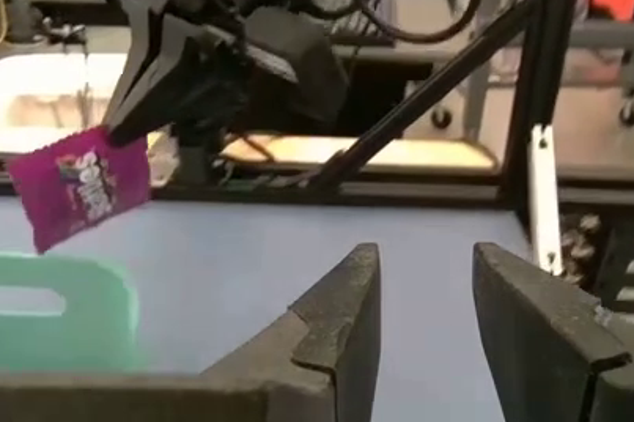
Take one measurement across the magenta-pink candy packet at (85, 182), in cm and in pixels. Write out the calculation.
True size ≈ 5.2 cm
Edges: (67, 137), (101, 222)
Apparent size = √((101 - 67)² + (222 - 137)²) = 92 px
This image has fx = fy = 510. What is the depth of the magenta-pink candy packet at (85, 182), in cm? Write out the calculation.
Depth = focal length · true size / apparent size = 510 · 5.2 / 92 = 28.8 cm
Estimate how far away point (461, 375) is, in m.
0.385
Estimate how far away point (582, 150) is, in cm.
261.1
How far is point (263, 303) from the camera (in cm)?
44.5
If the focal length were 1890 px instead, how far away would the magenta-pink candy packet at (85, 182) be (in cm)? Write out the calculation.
Depth = focal length · true size / apparent size = 1890 · 5.2 / 92 = 106.8 cm
